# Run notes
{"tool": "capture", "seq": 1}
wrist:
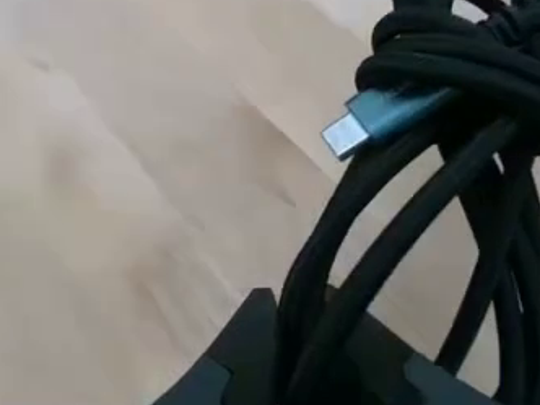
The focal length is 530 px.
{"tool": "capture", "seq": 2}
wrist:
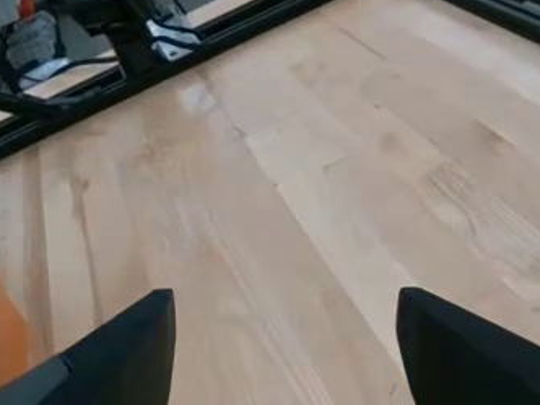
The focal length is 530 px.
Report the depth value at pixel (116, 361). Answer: Looks like 2.7 inches.
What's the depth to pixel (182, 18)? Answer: Around 31.6 inches.
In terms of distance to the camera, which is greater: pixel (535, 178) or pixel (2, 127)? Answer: Pixel (2, 127) sits farther back.
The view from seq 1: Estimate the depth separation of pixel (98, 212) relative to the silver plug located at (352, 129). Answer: by 3.4 inches
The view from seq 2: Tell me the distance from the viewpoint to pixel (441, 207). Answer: Roughly 16.2 inches from the viewpoint.
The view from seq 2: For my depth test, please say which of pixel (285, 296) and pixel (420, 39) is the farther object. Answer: Pixel (420, 39) lies farther out.
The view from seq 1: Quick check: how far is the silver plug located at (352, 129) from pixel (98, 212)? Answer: Estimated: 4.5 inches.
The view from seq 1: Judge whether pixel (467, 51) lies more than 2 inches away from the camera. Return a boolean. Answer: True
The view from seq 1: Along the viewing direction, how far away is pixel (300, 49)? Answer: About 7.4 inches.
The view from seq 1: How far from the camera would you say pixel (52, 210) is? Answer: It's roughly 7.3 inches from the lens.
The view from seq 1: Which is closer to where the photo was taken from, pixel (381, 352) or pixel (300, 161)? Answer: Pixel (381, 352).
